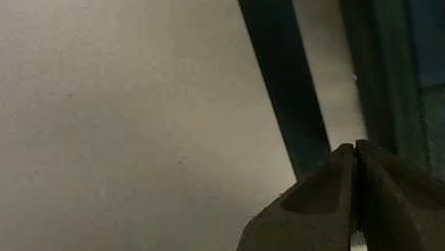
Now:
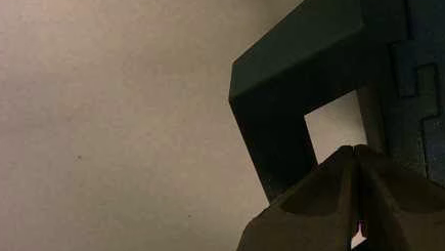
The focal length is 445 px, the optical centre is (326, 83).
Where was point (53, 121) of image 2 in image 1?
[55, 46]
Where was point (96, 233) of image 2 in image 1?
[89, 174]
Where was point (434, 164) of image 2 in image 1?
[421, 27]
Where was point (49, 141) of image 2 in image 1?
[49, 68]
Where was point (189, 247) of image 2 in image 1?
[181, 193]
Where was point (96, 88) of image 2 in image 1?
[99, 12]
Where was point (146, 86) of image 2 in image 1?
[148, 12]
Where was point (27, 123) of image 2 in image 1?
[29, 47]
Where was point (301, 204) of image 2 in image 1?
on the gripper
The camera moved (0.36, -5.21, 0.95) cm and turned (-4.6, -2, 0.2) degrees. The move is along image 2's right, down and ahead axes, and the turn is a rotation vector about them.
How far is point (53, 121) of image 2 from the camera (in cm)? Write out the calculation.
Same point in image 1: (55, 46)
Lens distortion: small
With the camera's turn undone = (55, 46) rotated by (4.6, 2, -0.2) degrees = (73, 12)
Disparity in y = 12 - 121 = -109 px
Pixels from centre = 12 - 83 = -71 px
Depth = (focal length * move down - pixels from centre * move ahead) / disparity = (445 * (-5.21) - (-71) * 0.95) / (-109) = (-2318.45 - (-67.45)) / (-109) = -2251 / (-109) = 20.7 cm
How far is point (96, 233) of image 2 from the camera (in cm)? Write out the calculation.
Same point in image 1: (89, 174)
Lens distortion: small
With the camera's turn undone = (89, 174) rotated by (4.6, 2, -0.2) degrees = (112, 137)
Disparity in y = 137 - 233 = -96 px
Pixels from centre = 137 - 83 = 54 px
Depth = (focal length * move down - pixels from centre * move ahead) / disparity = (445 * (-5.21) - 54 * 0.95) / (-96) = (-2318.45 - 51.3) / (-96) = -2369.75 / (-96) = 24.7 cm
